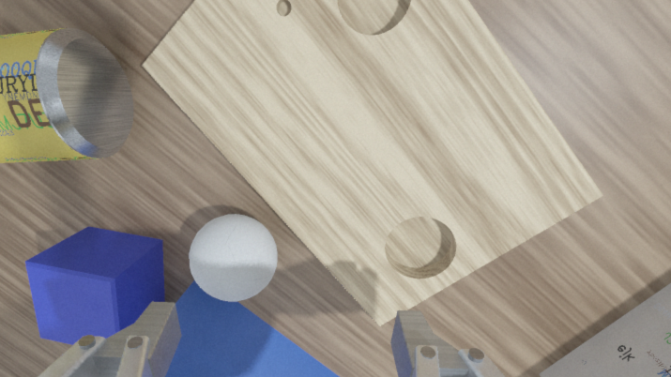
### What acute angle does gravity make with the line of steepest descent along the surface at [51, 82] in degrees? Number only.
43

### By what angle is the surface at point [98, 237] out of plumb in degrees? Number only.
0

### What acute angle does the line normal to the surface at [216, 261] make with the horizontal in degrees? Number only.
67

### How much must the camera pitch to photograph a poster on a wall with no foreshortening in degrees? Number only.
72

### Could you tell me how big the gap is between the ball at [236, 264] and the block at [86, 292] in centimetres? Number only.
3

